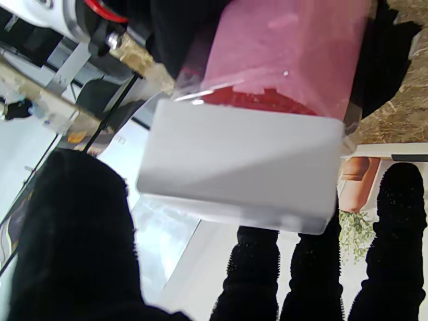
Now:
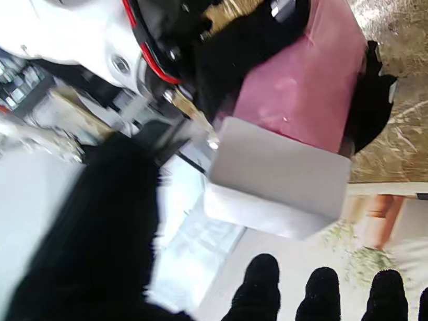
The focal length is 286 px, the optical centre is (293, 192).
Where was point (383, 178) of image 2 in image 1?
[359, 140]
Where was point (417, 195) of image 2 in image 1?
[392, 156]
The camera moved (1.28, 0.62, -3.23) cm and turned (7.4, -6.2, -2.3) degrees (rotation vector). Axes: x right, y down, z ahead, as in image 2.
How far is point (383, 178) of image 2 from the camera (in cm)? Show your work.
In image 1: (359, 140)
Lens distortion: small
With the camera's turn undone = (359, 140) rotated by (-7.4, 6.2, 2.3) degrees = (393, 180)
Disparity in x = 393 − 383 = 10 px
Pixels from centre = 393 − 293 = 100 px
Depth = (focal length × move right − pixels from centre × move ahead) ÷ disparity = (286 × 1.28 − 100 × (-3.23)) ÷ 10 = (366.08 − (-323)) ÷ 10 = 689.08 ÷ 10 = 68.9 cm
